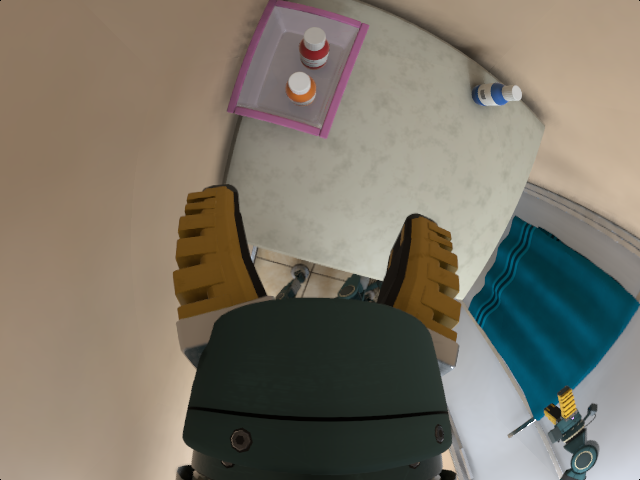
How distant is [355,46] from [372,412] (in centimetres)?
27.7

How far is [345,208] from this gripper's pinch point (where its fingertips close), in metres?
0.22

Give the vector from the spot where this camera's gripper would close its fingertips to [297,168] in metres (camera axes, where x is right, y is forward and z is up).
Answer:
(-0.030, 0.187, 0.089)

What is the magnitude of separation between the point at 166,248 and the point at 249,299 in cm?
19.1

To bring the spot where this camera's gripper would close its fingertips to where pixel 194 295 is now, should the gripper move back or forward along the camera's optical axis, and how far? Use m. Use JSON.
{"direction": "back", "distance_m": 0.056}

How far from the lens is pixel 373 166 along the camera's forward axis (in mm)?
307

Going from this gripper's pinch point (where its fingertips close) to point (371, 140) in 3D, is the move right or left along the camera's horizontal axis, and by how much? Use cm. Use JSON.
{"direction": "right", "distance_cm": 6.7}

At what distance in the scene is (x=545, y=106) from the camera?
23.4cm

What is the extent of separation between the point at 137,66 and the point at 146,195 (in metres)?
0.09

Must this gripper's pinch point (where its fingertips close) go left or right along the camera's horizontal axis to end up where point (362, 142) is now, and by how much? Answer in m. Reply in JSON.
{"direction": "right", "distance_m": 0.055}

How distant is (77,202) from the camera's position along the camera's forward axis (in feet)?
0.24

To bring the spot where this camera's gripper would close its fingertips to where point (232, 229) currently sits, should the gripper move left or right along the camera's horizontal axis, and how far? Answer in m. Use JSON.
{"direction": "left", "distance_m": 0.033}

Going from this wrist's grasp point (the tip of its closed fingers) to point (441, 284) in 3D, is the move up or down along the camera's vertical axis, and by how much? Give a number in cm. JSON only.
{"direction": "down", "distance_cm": 2.1}

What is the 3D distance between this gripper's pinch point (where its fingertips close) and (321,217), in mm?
220

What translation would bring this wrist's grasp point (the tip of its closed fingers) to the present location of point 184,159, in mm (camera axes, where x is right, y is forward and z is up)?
(-124, 69, 69)

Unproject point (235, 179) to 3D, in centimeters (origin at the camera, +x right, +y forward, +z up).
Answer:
(-11.5, 30.8, 8.3)

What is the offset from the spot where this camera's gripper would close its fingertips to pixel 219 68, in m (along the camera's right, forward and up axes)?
(-0.096, 0.055, 0.158)

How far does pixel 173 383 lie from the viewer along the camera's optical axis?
275 millimetres

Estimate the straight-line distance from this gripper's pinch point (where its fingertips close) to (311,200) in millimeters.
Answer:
213

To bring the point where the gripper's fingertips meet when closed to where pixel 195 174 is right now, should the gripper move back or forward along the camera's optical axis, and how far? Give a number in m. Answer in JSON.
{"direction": "forward", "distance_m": 0.106}
